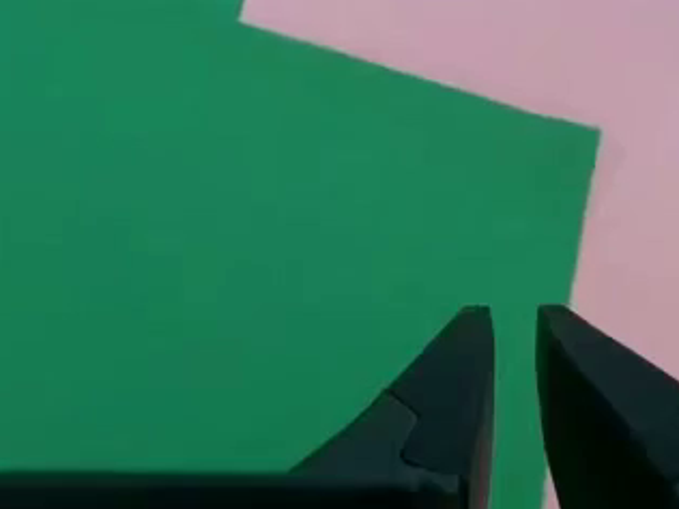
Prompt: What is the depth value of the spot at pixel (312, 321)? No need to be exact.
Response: 20 cm

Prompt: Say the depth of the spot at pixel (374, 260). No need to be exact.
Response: 20 cm

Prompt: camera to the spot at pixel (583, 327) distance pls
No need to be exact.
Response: 9 cm

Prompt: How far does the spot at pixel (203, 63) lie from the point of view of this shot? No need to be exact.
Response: 21 cm

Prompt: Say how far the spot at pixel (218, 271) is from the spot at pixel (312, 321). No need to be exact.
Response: 3 cm

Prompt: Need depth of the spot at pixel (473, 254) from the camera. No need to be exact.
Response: 21 cm

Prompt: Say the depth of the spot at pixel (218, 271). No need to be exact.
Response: 20 cm

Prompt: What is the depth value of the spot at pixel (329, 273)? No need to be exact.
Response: 20 cm

